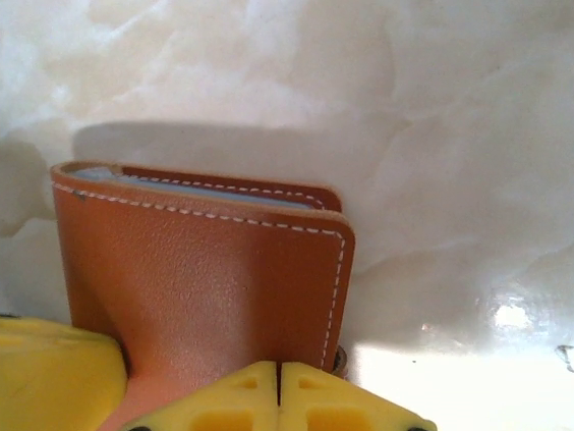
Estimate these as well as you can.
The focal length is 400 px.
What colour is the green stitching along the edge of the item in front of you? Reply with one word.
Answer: White
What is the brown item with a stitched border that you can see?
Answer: A leather wallet or card holder
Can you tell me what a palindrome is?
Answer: A palindrome is a word or phrase that reads the same forwards and backwards.
From this vantage point, how far off is the card holder @ (207, 286) (metres)?
Answer: 0.089 m.
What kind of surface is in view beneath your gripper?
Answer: A glossy, cream marble-look surface
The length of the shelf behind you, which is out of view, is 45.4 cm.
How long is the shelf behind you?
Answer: The shelf behind me is 45.4 cm long.
